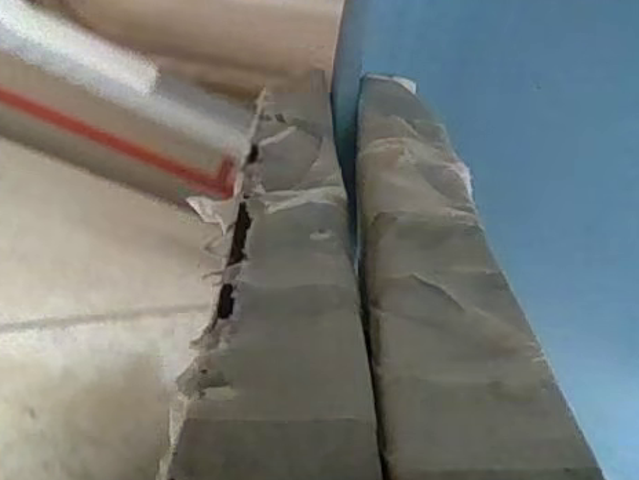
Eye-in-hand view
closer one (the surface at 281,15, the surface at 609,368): the surface at 609,368
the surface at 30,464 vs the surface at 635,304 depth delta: 0.47 metres
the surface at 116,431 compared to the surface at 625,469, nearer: the surface at 625,469
